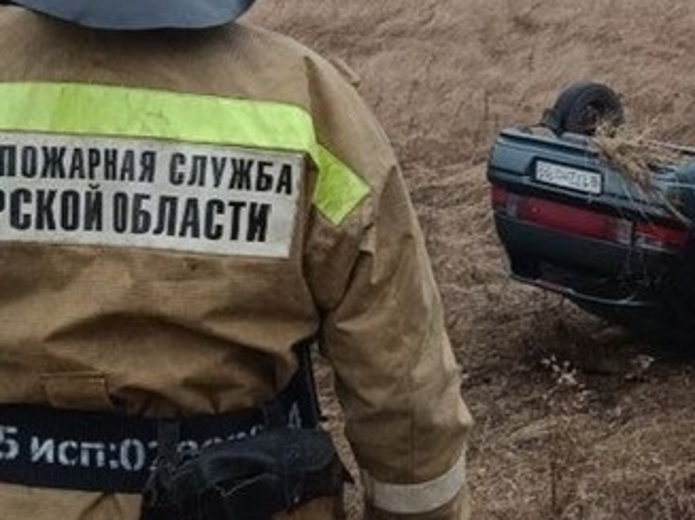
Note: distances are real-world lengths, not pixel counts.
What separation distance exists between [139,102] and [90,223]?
149mm

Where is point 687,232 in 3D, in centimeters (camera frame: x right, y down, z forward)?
(98, -8, 465)

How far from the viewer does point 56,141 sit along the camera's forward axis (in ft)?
6.10

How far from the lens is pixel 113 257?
6.11 feet

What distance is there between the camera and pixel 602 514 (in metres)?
4.30

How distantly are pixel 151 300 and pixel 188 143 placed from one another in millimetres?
183

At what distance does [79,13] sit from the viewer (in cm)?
179

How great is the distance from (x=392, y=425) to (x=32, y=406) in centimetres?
44

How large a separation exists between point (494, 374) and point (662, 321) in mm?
684

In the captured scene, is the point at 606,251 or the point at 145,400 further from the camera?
the point at 606,251

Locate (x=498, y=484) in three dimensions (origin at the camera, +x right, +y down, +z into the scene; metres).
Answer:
(0.43, 0.64, 4.62)

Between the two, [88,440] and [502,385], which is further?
[502,385]

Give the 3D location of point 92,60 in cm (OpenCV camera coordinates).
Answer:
(-29, -23, 187)

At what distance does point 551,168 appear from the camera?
4811 mm

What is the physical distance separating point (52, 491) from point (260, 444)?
0.25 metres

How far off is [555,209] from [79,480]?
306 centimetres

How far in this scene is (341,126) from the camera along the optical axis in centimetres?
191

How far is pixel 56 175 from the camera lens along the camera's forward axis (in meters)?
1.86

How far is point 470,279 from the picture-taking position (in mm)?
6380

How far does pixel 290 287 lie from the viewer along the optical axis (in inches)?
75.6

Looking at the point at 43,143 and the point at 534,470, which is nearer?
the point at 43,143
